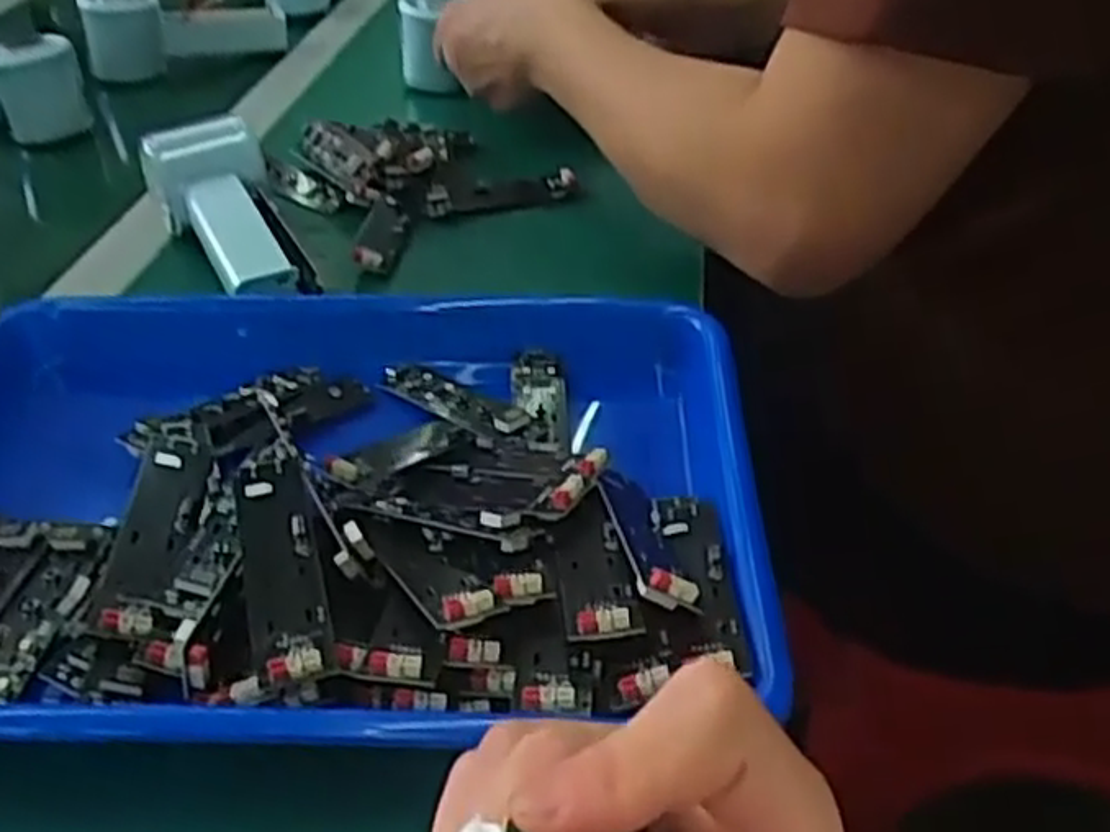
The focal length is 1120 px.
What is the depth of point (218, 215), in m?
0.579
